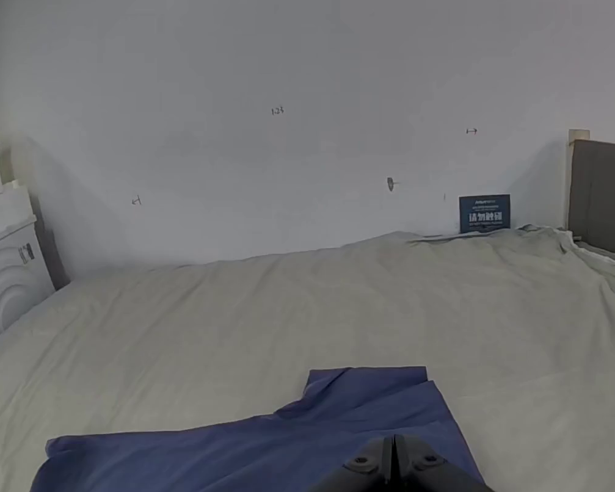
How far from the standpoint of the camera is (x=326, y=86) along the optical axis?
1.039 m

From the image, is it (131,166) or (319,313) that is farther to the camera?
(131,166)

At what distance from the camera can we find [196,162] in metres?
1.209

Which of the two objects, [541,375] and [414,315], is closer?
[541,375]

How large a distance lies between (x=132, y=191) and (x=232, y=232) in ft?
1.550

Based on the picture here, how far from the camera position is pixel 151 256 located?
4.499 feet

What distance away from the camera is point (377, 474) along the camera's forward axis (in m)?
0.073

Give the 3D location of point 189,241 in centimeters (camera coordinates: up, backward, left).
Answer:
(2.5, -131.1, 45.8)

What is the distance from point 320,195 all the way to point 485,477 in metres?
0.977

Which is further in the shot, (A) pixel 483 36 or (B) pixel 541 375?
(A) pixel 483 36

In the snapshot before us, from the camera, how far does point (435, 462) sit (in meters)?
0.072

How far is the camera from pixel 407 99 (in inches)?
39.20

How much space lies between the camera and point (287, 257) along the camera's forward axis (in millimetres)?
1084

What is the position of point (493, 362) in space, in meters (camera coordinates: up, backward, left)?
(-0.169, -0.434, -0.267)

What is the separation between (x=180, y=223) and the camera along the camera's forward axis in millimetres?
1297

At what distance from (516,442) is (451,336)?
0.767ft

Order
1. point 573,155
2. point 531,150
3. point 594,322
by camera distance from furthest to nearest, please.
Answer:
point 531,150 → point 573,155 → point 594,322

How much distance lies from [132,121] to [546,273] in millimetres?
1442

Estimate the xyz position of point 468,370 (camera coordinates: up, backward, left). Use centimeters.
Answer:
(-17.8, -43.4, -22.5)

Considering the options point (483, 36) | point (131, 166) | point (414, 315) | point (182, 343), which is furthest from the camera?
point (131, 166)

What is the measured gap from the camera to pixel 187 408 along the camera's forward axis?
496 mm

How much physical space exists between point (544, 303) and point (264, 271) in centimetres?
73.4

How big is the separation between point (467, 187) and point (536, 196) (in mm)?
249
